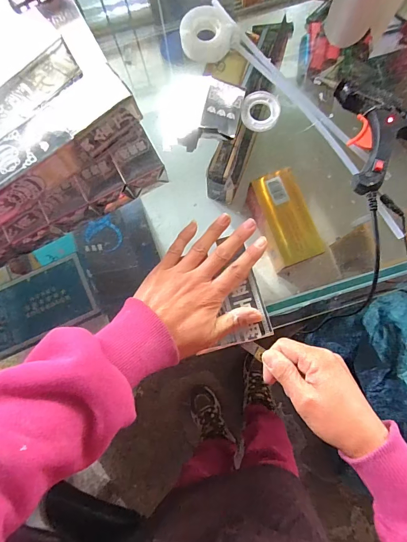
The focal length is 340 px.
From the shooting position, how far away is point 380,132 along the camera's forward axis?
1.120ft

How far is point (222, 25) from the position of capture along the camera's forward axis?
0.372 m

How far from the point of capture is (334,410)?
0.915 feet

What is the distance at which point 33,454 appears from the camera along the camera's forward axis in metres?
0.223

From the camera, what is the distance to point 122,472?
3.577ft

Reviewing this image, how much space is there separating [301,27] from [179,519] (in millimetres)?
868

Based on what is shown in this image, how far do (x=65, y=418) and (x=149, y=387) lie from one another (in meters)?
0.918

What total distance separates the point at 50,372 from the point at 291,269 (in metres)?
0.432

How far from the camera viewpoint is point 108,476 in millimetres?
1083

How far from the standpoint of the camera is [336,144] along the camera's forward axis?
0.364 m

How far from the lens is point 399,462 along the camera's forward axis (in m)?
0.260

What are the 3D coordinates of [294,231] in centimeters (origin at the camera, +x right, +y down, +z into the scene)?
(13.5, -5.8, 49.8)

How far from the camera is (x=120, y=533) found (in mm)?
707

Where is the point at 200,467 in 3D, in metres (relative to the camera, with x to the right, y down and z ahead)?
(-0.007, 0.450, 0.769)

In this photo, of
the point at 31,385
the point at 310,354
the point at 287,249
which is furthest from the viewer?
the point at 287,249

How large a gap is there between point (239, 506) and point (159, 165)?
0.545 meters

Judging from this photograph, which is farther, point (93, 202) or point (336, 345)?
point (336, 345)

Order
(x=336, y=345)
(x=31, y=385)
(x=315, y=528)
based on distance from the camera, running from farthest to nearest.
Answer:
(x=336, y=345), (x=315, y=528), (x=31, y=385)

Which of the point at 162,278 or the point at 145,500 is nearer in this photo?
the point at 162,278

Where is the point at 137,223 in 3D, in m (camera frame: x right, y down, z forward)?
(-0.114, -0.082, 0.580)

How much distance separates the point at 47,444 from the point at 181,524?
0.387m

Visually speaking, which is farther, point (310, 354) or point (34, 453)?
point (310, 354)

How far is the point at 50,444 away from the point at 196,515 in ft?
1.298
